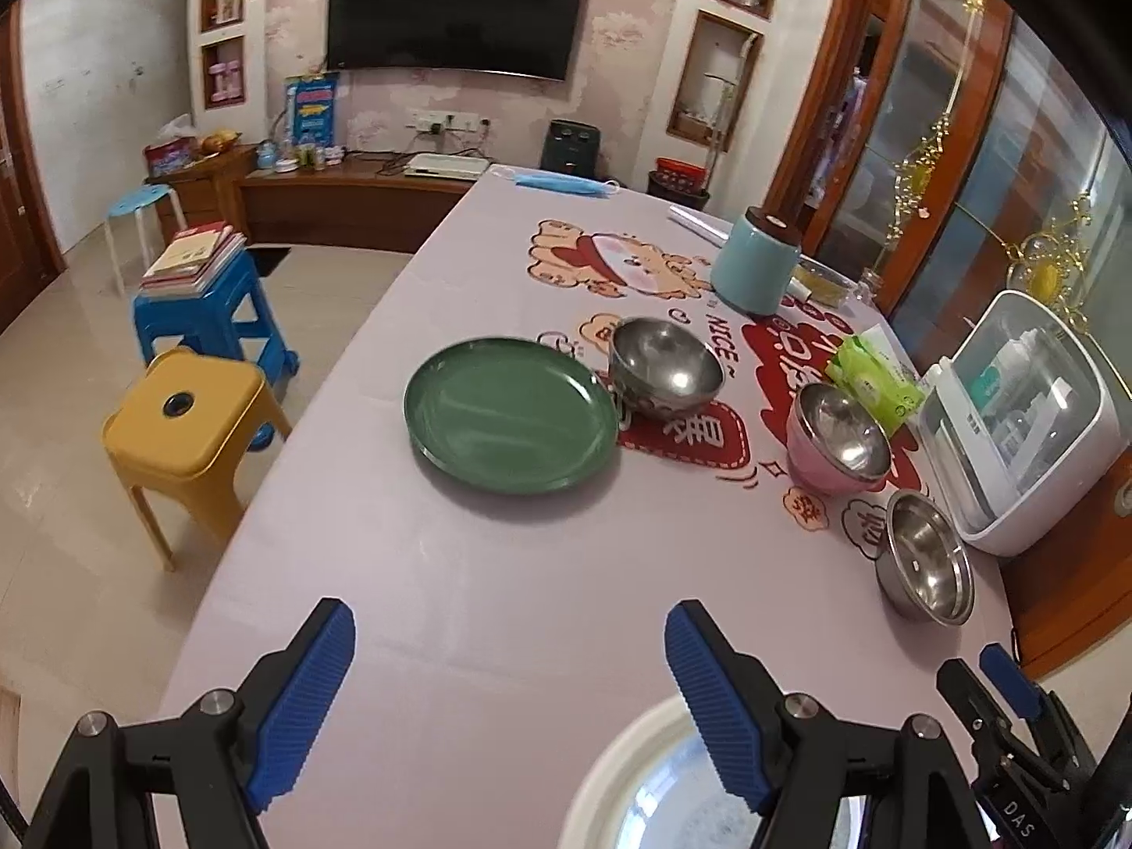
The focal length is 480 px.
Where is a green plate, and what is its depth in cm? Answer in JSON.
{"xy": [512, 424], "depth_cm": 39.8}
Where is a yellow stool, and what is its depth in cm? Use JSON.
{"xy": [191, 428], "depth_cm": 72.0}
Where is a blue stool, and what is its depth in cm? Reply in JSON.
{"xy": [212, 309], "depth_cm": 92.9}
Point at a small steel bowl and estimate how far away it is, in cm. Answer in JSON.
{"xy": [666, 365], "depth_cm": 42.9}
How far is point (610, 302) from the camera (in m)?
0.545
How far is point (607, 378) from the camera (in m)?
0.459
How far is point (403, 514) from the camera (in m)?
0.341
